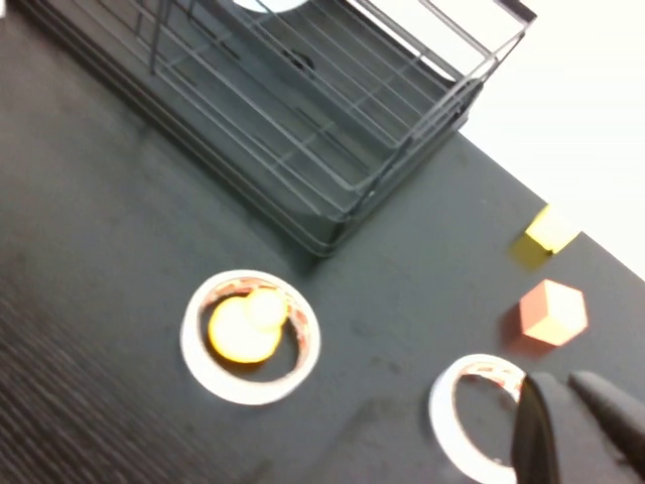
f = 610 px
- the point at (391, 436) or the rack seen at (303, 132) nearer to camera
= point at (391, 436)
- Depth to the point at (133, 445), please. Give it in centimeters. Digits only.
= 36.0
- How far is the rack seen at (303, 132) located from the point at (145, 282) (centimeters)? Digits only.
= 20.8
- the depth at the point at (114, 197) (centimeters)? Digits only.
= 44.8
